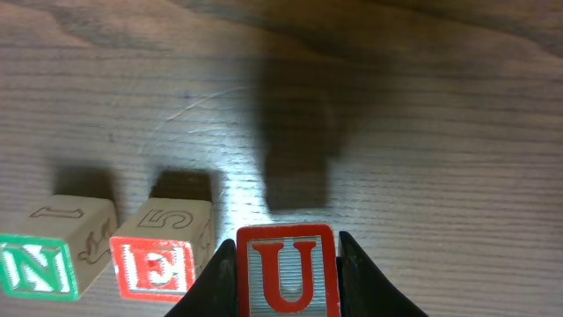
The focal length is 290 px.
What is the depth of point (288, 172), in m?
0.12
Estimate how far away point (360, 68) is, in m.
0.11
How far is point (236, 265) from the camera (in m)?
0.09
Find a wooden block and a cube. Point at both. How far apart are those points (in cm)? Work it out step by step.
Wooden block: at (163, 242), depth ≈ 10.2 cm
Cube: at (286, 254), depth ≈ 8.5 cm
Gap across the image ≈ 4.4 cm
Depth gap = 10.2 - 8.5 = 1.7 cm
Distance = √(gap across the image² + depth gap²) = √(4.4² + 1.7²) = 4.7 cm
